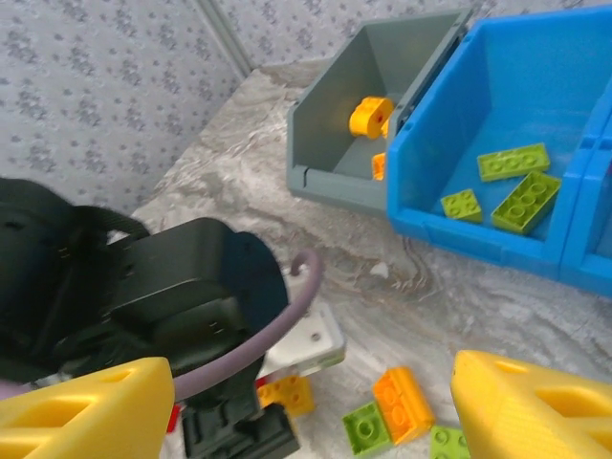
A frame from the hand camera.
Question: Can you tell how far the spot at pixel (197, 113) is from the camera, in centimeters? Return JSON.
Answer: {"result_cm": 84.8}

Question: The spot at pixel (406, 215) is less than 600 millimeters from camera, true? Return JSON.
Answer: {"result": true}

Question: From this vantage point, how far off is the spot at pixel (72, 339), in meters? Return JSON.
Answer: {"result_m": 0.160}

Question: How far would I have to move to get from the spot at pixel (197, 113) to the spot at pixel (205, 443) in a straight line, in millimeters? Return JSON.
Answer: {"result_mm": 750}

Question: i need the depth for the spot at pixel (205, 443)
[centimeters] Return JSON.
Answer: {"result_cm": 24.5}

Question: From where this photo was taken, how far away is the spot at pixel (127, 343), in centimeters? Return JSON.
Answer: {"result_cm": 16.9}

